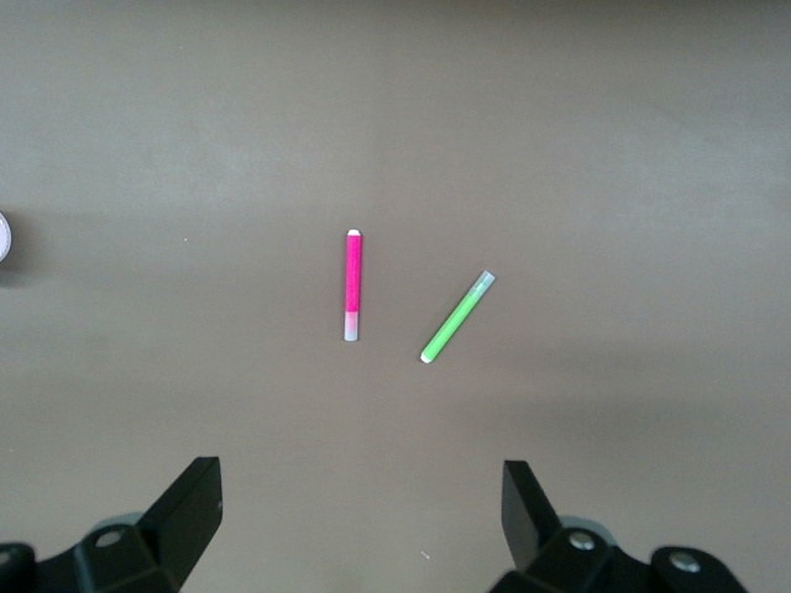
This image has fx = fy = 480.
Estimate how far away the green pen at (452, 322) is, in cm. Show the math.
Physical size ≈ 13.5 cm
Opposite edges: (423, 361), (490, 273)
Size in pixels = √((490 - 423)² + (361 - 273)²) = 111 px
Distance = focal length · physical size / size in pixels = 480 · 13.5 / 111 = 58.4 cm
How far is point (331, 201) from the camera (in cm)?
57.0
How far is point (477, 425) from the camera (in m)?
0.607
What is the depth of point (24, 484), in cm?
63.1
